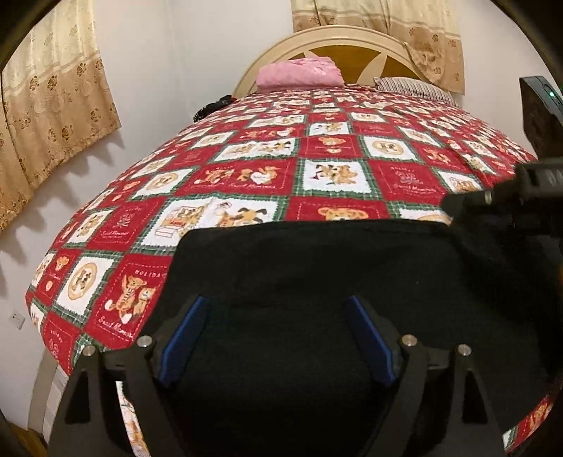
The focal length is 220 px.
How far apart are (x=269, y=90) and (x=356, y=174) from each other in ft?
4.209

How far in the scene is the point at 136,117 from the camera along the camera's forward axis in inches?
43.80

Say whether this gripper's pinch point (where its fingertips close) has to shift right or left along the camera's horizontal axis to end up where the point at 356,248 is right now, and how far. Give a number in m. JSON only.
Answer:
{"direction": "right", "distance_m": 0.053}

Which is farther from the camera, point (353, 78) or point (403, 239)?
point (353, 78)

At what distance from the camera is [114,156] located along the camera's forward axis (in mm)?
1016

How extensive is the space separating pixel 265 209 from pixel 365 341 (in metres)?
0.149

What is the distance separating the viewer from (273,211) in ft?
0.636

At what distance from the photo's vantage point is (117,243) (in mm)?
198

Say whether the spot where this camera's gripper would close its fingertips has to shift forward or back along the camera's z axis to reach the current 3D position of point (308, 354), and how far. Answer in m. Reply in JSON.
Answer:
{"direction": "back", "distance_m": 0.041}

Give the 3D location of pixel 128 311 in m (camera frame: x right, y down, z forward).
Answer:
(-0.115, 0.056, 0.133)

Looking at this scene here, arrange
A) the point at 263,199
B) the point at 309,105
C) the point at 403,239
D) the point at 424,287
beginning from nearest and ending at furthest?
1. the point at 424,287
2. the point at 403,239
3. the point at 263,199
4. the point at 309,105

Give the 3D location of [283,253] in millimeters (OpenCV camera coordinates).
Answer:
(5, 9, 133)

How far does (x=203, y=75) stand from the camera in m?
1.422

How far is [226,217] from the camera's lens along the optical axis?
7.76 inches

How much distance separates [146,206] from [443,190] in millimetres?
368

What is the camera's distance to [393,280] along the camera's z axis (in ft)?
0.376

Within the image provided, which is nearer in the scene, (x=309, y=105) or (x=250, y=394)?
(x=250, y=394)

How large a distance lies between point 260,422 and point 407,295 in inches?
4.03

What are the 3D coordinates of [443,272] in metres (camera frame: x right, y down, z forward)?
(0.112, 0.022, 0.110)

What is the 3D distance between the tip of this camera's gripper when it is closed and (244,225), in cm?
7.7

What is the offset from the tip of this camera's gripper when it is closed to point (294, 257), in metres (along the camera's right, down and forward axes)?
(0.012, -0.024, 0.001)

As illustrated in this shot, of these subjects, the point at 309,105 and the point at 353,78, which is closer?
the point at 309,105

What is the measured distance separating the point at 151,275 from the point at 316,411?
0.158 meters

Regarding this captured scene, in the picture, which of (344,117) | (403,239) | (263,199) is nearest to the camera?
(403,239)

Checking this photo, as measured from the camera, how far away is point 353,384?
7.2cm

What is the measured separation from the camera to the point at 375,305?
0.347 ft

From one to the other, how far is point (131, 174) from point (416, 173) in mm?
524
